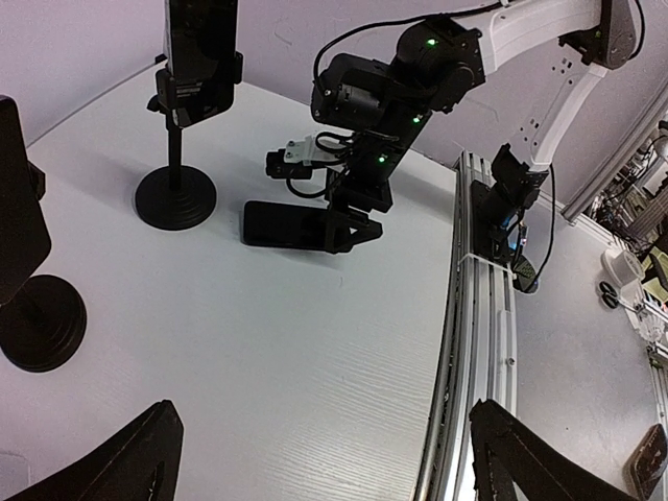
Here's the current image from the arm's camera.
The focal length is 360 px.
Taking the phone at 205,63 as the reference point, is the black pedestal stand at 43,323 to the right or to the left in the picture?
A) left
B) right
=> A) left
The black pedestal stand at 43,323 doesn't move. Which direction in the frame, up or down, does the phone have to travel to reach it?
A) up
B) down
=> B) down
